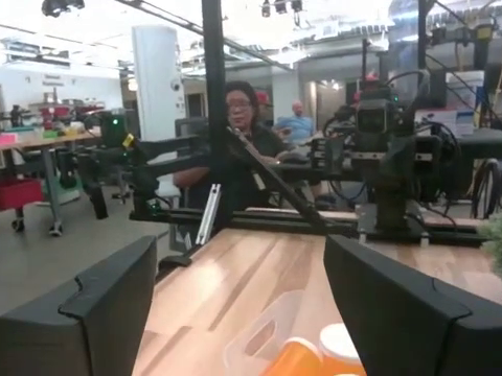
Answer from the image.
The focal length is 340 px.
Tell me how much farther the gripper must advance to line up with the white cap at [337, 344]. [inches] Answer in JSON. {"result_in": 5.1}
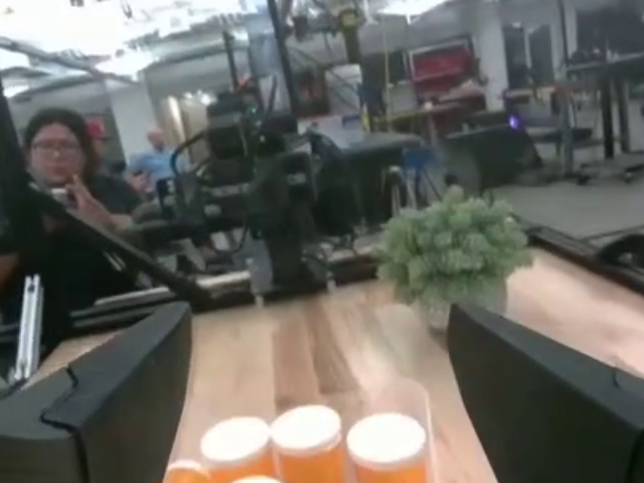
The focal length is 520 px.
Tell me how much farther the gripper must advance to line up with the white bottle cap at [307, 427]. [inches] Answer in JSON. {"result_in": 6.6}
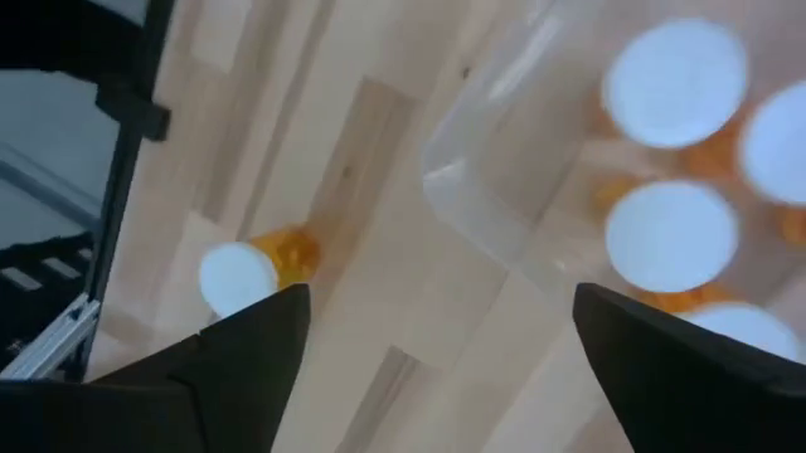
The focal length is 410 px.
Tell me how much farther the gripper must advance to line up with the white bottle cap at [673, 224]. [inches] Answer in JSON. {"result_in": 2.0}
